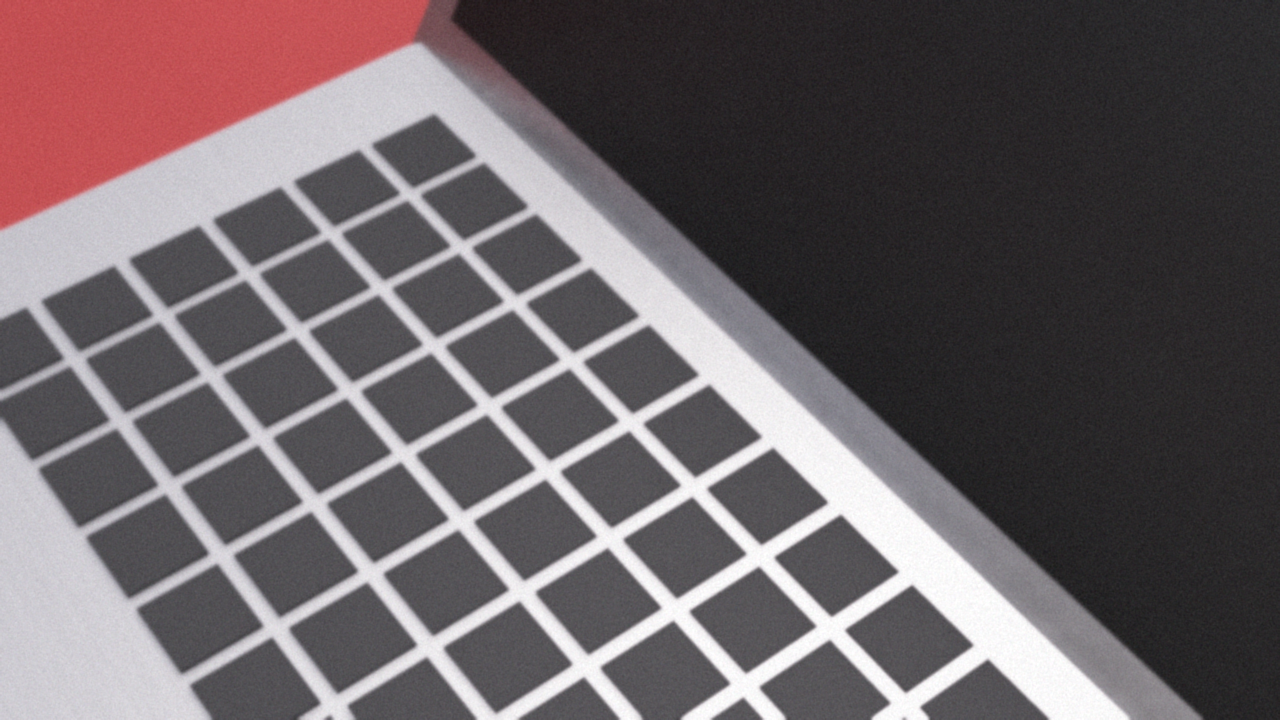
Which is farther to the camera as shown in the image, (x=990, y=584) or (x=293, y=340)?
(x=293, y=340)

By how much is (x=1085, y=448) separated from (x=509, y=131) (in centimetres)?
15.1

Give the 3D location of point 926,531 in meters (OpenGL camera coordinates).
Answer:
(0.051, -0.031, -0.351)

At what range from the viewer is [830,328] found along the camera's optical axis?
0.363 metres

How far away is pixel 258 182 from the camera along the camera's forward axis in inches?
16.07

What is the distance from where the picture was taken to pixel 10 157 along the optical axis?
430mm

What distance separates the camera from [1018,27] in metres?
0.333

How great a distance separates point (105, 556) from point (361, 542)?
4.5 centimetres

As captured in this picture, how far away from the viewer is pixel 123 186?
1.335 feet

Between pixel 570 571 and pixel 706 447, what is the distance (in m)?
0.037

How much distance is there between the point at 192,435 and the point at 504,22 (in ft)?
0.381

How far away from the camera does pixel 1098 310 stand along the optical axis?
12.80 inches

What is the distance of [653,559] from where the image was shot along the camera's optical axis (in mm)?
345

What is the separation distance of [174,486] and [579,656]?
0.270ft

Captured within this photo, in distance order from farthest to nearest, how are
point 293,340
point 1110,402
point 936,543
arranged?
point 293,340
point 936,543
point 1110,402

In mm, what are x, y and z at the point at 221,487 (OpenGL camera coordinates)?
(-76, -23, -354)

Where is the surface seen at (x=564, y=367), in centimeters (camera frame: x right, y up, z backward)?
(-1.4, -0.1, -37.6)

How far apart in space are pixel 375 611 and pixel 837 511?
0.276 ft

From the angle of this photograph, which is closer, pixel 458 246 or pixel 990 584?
pixel 990 584

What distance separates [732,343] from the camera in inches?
14.96

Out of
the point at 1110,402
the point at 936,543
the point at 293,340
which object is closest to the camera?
the point at 1110,402

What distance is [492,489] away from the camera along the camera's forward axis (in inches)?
13.97

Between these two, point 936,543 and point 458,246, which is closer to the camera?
point 936,543
